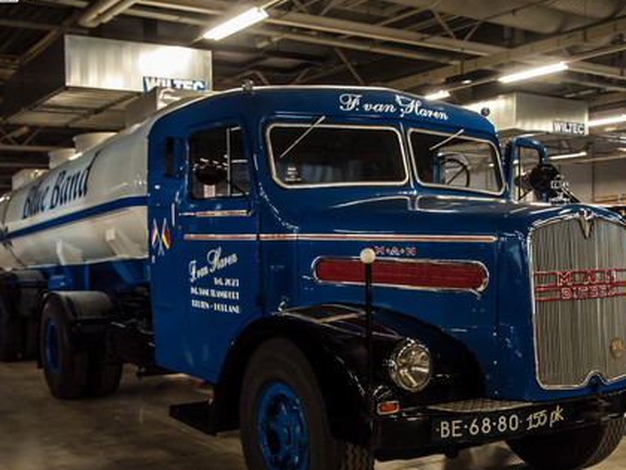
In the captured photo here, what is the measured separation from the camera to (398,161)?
16.8 feet

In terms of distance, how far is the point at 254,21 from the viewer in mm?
10526

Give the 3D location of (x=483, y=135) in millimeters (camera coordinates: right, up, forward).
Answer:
(1248, 728, 5786)

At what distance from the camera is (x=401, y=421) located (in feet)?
11.8

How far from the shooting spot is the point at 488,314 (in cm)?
402

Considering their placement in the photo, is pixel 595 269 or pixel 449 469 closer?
pixel 595 269

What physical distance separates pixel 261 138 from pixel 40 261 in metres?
6.43

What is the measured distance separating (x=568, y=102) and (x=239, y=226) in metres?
13.6

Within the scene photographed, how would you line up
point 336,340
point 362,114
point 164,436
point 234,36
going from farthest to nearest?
point 234,36
point 164,436
point 362,114
point 336,340

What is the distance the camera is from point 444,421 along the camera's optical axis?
3.63 m

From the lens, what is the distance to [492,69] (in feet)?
52.2

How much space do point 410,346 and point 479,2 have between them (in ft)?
27.5

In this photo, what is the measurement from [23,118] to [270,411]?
398 inches

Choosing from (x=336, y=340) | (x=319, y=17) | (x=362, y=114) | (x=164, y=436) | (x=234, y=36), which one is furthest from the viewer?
(x=234, y=36)

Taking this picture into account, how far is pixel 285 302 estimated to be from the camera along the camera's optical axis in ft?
15.9

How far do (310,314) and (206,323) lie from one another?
59.0 inches

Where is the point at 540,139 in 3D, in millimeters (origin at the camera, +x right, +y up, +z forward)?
(5791, 2423, 20123)

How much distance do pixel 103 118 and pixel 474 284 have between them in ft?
32.5

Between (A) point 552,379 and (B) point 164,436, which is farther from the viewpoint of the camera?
(B) point 164,436

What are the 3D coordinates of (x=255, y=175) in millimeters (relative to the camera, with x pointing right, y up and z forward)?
(-353, 366, 4917)

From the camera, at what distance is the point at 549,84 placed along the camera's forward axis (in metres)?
18.4

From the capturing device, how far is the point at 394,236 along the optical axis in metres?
4.33

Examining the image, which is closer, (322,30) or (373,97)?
(373,97)
